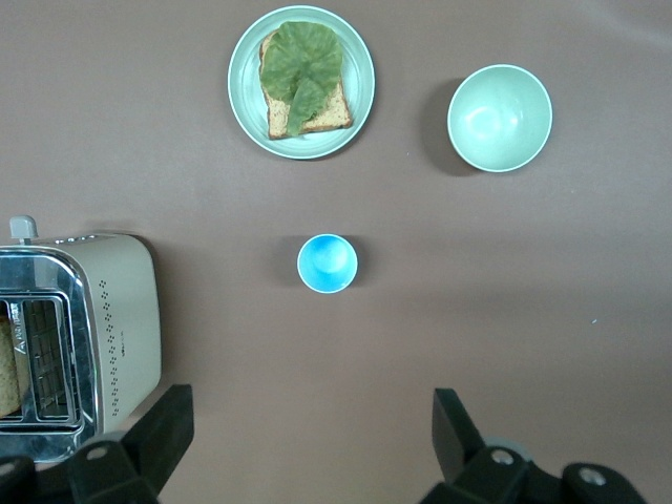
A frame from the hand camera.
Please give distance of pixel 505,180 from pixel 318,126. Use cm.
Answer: 27.7 cm
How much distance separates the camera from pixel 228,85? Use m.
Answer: 0.547 m
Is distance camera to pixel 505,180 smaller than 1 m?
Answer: yes
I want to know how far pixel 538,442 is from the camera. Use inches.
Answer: 25.2 in
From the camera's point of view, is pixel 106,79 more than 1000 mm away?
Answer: no
